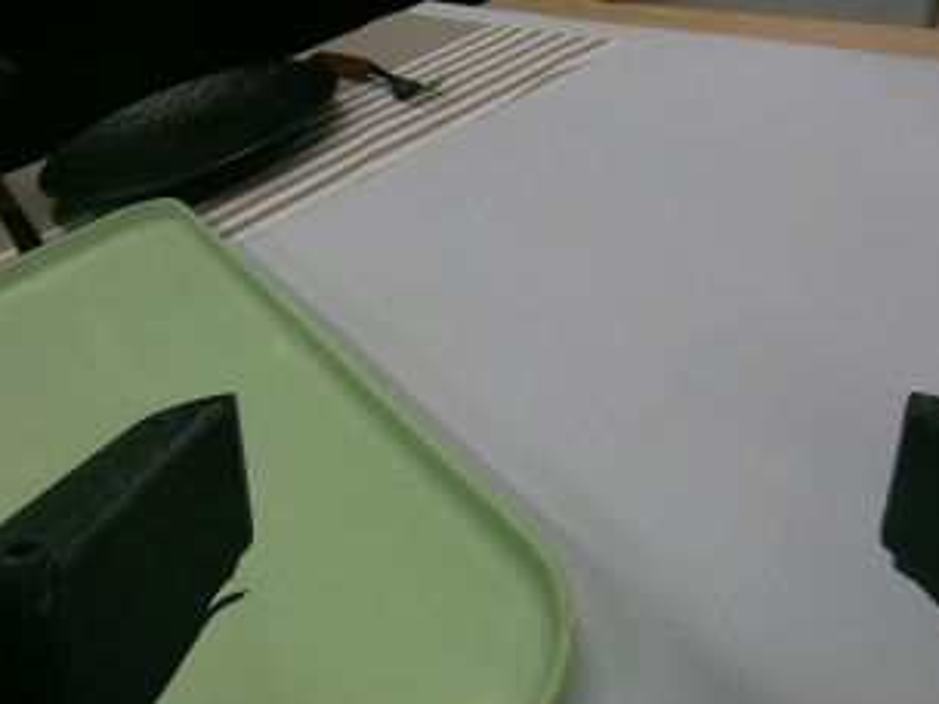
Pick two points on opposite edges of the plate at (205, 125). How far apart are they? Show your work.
Actual size: about 19.8 cm
Edge pixels: (45, 192), (330, 74)
Apparent size = sqrt((330 - 45)^2 + (192 - 74)^2) = 308 px
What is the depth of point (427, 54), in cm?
53.2
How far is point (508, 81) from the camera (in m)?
0.448
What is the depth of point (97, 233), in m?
0.377
